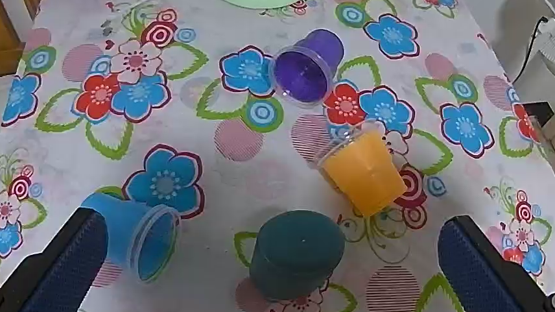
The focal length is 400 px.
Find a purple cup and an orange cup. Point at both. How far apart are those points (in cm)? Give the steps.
Purple cup: at (300, 80), depth ~ 48.6 cm
Orange cup: at (362, 167), depth ~ 36.8 cm
Difference in the image plane ~ 10.1 cm
Depth difference = 48.6 - 36.8 = 11.8 cm
Straight-line distance = sqrt(difference in the image plane**2 + depth difference**2) = sqrt(10.1**2 + 11.8**2) = 15.5 cm
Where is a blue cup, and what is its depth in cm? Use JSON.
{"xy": [142, 232], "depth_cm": 29.5}
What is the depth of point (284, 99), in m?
0.477
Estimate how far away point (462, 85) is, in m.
0.518
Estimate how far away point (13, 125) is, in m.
0.419
